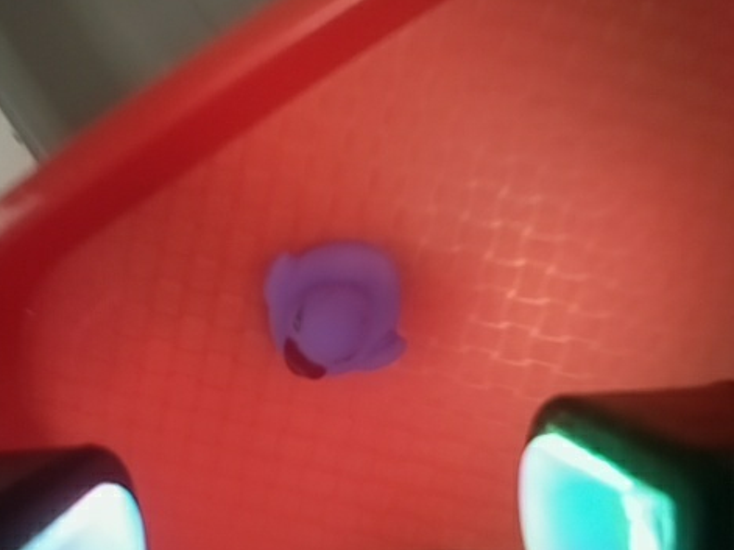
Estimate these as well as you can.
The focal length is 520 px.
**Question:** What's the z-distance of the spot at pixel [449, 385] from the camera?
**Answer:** 12.9 cm

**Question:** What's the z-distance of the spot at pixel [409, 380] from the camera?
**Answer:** 12.8 cm

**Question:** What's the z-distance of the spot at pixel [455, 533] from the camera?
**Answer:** 13.2 cm

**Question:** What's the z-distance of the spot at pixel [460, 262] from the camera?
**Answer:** 12.7 cm

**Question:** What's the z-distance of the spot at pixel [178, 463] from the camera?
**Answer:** 12.9 cm

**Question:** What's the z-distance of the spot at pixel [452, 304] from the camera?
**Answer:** 12.8 cm

